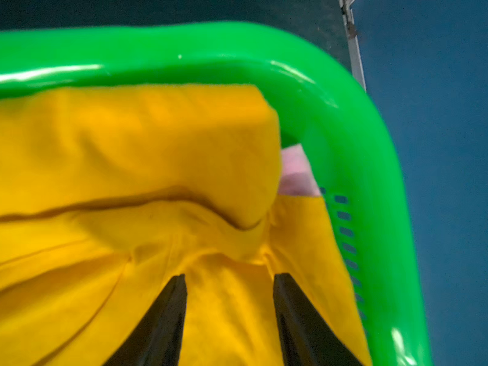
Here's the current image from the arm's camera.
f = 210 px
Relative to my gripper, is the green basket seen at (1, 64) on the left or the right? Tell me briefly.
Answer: I'd say left.
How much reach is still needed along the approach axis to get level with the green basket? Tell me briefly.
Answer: I'd say 1.4 cm.
